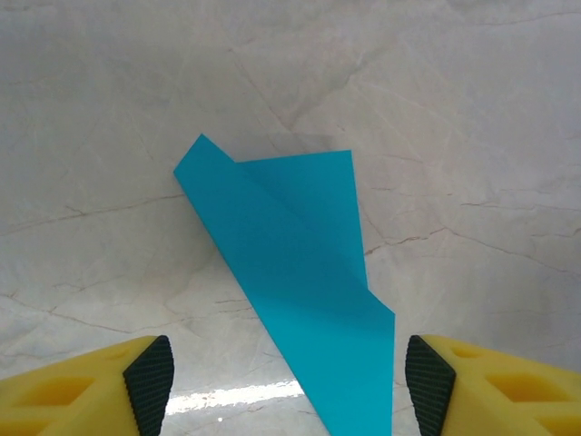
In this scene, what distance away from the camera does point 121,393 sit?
0.07 meters

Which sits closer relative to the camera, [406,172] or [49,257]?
[49,257]

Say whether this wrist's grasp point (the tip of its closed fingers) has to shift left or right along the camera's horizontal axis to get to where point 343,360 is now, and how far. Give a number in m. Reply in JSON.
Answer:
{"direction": "right", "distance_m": 0.026}

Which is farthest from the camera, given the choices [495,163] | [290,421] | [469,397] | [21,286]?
[495,163]

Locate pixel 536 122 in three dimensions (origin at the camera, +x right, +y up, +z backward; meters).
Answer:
(0.143, 0.055, -0.201)

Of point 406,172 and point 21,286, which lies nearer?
point 21,286

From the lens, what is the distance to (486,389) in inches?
2.43

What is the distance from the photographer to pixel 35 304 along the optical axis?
0.446 ft

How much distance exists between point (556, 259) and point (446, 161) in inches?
3.70

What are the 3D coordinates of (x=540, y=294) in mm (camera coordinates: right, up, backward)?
(147, -43, -203)

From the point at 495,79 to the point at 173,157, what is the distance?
6.90 inches

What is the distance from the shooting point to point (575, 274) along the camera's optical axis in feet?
0.69

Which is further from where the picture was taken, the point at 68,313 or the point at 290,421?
the point at 290,421

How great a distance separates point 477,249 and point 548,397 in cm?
13.9

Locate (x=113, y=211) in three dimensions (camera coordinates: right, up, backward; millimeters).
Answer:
(-69, 3, -143)

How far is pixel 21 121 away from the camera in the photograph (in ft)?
0.44

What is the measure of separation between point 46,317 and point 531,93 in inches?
10.43

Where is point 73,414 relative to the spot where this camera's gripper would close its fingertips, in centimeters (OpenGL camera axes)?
(-3.5, 0.4, 3.6)

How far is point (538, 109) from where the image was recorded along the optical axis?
7.95 inches

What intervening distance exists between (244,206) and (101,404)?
9.5 cm

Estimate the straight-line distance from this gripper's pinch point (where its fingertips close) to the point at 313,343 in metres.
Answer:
0.07

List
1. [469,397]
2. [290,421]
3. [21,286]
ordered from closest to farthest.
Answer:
[469,397] < [21,286] < [290,421]

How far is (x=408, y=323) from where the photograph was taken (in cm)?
18.0

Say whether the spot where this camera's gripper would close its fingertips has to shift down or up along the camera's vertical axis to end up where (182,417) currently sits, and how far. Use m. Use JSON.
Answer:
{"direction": "down", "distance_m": 0.049}

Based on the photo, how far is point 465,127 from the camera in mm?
188

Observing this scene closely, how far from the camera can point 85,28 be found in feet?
0.46
